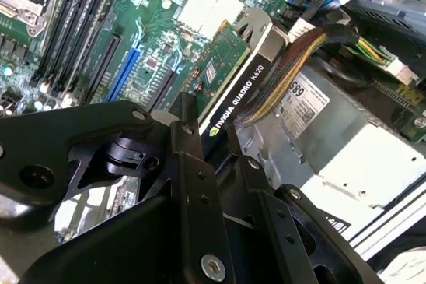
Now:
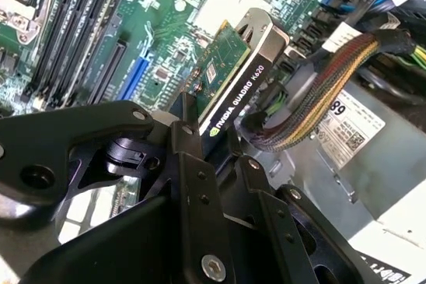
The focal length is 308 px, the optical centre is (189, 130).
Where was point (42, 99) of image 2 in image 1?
[47, 85]
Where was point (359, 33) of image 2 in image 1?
[313, 27]
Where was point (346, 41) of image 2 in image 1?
[302, 33]
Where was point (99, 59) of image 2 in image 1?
[97, 50]
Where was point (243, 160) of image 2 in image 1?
on the gripper
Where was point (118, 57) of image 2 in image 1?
[113, 48]
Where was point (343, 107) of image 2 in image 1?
[302, 90]
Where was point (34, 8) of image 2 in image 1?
[42, 6]
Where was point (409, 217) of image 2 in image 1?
[343, 172]
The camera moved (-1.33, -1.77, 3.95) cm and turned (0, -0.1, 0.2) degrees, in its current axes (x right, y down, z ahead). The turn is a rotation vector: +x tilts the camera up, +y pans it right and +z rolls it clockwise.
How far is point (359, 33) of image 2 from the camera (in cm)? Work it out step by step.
Match in image 1: (313, 27)
Lens distortion: small
Corrected for the turn = (313, 27) rotated by (0, 0.1, -0.2) degrees = (313, 26)
Disparity in x = 313 − 359 = -46 px
Pixels from centre = 313 − 189 = 124 px
Depth = (focal length × move right − pixels from centre × move ahead) / disparity = (308 × (-1.33) − 124 × 3.95) / (-46) = (-409.64 − 489.8) / (-46) = -899.44 / (-46) = 19.6 cm
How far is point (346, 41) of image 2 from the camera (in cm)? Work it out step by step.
Match in image 1: (302, 33)
Lens distortion: small
Corrected for the turn = (302, 33) rotated by (0, 0.1, -0.2) degrees = (302, 33)
Disparity in x = 302 − 346 = -44 px
Pixels from centre = 302 − 189 = 113 px
Depth = (focal length × move right − pixels from centre × move ahead) / disparity = (308 × (-1.33) − 113 × 3.95) / (-44) = (-409.64 − 446.35) / (-44) = -855.99 / (-44) = 19.5 cm
